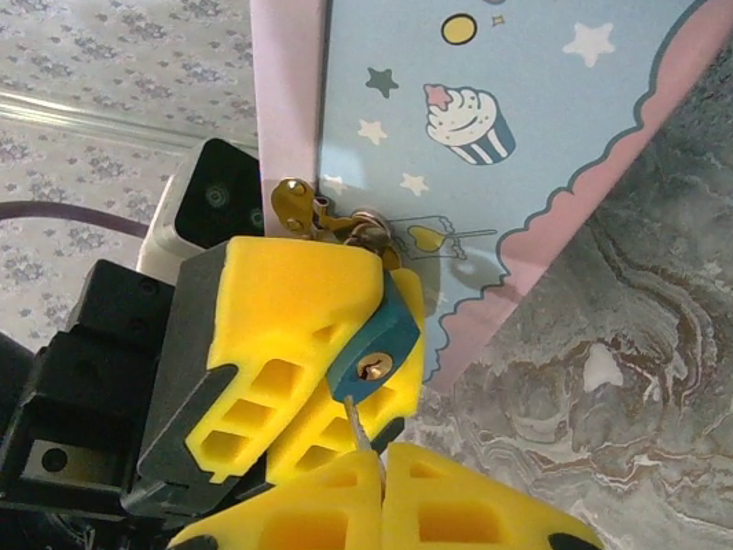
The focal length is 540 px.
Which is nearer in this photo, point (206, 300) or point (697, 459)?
point (206, 300)

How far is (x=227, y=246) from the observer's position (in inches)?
4.63

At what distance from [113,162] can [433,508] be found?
2.714 feet

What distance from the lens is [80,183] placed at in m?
0.761

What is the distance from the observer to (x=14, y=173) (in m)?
0.742

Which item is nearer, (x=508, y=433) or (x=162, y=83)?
(x=508, y=433)

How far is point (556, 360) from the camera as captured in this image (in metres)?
0.225

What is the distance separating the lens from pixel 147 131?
0.796m

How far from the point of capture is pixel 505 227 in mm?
115

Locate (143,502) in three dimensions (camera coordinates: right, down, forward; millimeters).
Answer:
(-54, 55, 130)

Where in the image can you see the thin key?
(355,422)

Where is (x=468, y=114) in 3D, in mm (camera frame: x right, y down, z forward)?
(19, -30, 99)

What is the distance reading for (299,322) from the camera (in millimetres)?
102

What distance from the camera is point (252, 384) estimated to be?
11.0 cm

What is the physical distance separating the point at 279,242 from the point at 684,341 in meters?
0.129

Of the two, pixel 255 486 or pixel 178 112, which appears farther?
pixel 178 112

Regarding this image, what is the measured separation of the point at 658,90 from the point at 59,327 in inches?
29.92

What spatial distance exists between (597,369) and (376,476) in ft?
0.479
